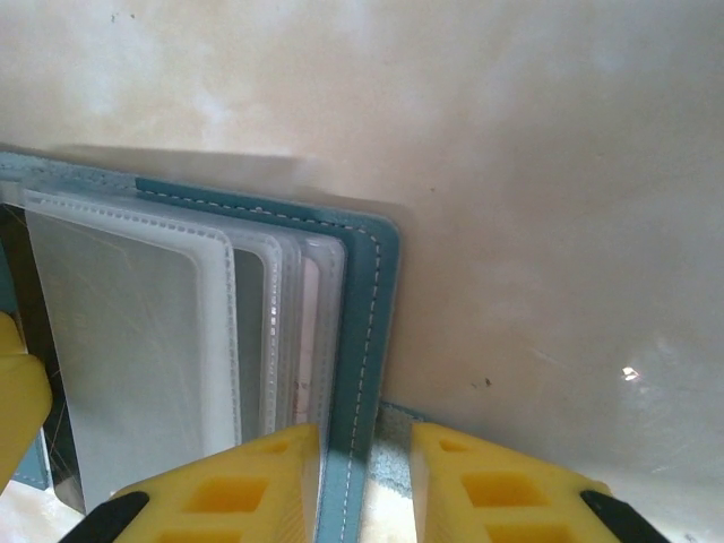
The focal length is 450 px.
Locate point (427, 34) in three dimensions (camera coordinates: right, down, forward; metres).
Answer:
(0.011, -0.040, 0.073)

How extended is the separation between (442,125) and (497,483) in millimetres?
60

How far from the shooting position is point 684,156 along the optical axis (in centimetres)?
6.8

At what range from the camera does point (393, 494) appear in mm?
106

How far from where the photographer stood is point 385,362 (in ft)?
0.303

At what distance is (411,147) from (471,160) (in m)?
0.011

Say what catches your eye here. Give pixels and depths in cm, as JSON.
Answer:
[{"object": "pale pinkish credit card", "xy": [308, 329], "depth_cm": 9.0}]

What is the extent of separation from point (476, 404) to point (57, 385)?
0.332ft

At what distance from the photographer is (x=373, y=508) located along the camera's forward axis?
109mm

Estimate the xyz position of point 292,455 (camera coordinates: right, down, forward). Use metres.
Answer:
(-0.012, 0.030, 0.075)

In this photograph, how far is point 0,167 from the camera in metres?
0.105

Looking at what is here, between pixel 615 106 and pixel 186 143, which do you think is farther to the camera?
pixel 186 143

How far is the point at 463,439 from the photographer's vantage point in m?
0.080

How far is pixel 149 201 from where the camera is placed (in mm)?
96

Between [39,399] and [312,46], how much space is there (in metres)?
0.100

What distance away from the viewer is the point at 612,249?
0.247ft

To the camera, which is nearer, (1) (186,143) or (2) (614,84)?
(2) (614,84)
